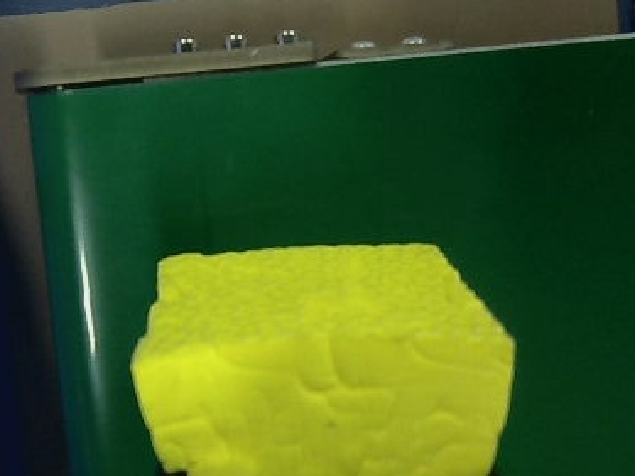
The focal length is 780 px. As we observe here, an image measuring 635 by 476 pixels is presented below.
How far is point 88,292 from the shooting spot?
0.675ft

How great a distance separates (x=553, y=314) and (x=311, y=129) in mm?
86

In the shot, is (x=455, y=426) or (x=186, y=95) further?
(x=186, y=95)

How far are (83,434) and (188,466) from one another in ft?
0.314

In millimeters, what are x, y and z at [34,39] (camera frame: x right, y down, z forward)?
(-98, -69, 261)

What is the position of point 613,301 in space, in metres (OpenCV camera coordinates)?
(0.083, 0.018, 0.230)

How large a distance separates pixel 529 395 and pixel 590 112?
81 millimetres

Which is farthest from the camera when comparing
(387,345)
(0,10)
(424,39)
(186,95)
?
(424,39)

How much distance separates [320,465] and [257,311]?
2.6cm

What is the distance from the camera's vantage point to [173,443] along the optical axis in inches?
4.95

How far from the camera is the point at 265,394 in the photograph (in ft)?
0.406

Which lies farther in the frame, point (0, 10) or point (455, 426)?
point (0, 10)

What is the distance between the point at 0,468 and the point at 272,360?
0.196m

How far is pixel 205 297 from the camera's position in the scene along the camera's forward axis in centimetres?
13.8

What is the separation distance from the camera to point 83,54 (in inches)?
10.40

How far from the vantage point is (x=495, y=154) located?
0.715ft

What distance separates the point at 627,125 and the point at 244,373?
0.150 m

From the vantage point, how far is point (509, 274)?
0.223m

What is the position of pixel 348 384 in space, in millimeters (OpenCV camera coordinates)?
(5, 23, 124)

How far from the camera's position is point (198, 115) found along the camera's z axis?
203mm

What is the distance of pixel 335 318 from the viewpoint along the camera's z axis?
0.129 meters

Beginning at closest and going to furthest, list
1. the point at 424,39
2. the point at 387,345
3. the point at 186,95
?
the point at 387,345 < the point at 186,95 < the point at 424,39

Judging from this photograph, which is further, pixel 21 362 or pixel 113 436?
pixel 21 362
